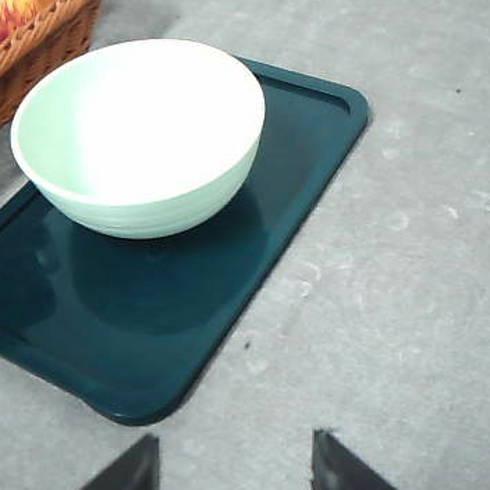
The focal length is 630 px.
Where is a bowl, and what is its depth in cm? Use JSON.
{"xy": [135, 137], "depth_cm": 38.5}
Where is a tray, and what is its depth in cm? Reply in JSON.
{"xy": [120, 320], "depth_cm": 32.9}
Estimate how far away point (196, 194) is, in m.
0.304
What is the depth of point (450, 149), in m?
0.393
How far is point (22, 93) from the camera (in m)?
0.432
